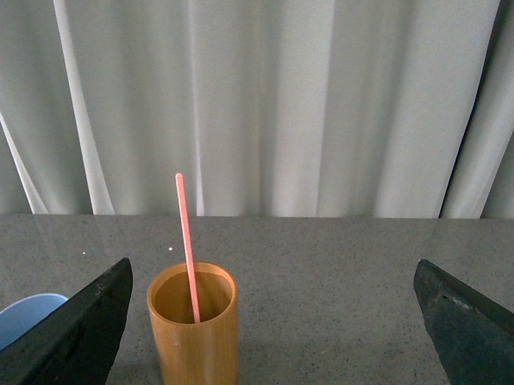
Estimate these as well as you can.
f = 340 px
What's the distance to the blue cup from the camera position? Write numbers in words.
Thirteen inches
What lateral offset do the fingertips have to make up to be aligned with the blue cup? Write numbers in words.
Nine inches left
